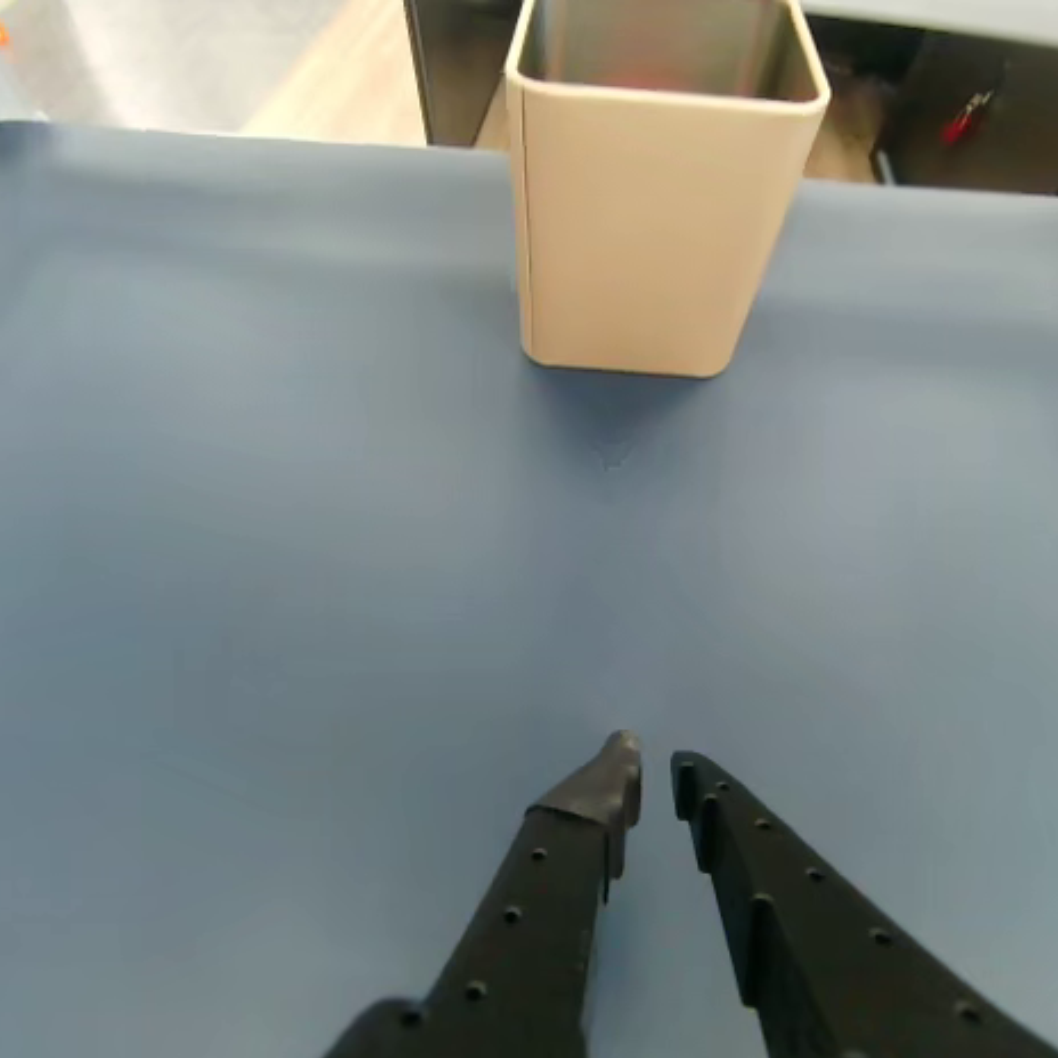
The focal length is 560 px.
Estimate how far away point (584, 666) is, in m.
0.159
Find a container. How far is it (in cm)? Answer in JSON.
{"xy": [653, 229], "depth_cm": 15.8}
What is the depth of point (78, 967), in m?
0.127
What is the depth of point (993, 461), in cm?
19.1
